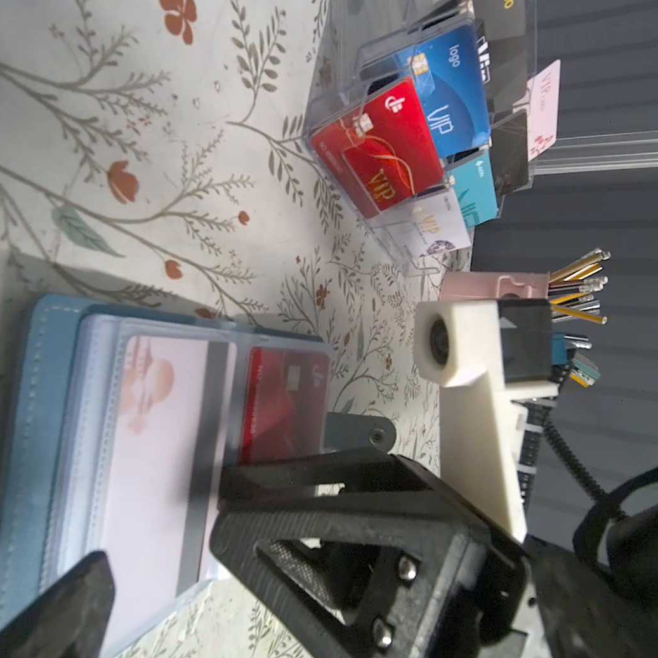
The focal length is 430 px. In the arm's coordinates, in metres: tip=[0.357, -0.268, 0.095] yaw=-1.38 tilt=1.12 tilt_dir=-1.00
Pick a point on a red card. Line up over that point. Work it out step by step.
Red card: pixel (286, 385)
Going straight down, the gripper lands at: (111, 502)
Offset right in the picture ~ 0.087 m
Offset up in the picture ~ 0.014 m
Picture right, in the arm's axes = (cos(yaw), sin(yaw)) = (cos(-1.38), sin(-1.38)) = (0.190, -0.982)
Picture up, in the arm's axes = (-sin(yaw), cos(yaw)) = (0.982, 0.190)
Move = offset right * picture right + offset up * picture up = 0.087 * (0.190, -0.982) + 0.014 * (0.982, 0.190) = (0.030, -0.083) m
Target = tip + move = (0.357, -0.268) + (0.030, -0.083) = (0.387, -0.351) m
Length of the move = sqrt(0.030**2 + (-0.083)**2) = 0.088 m
Lined up to begin with (within 0.02 m)? 0.088 >= 0.02, so no
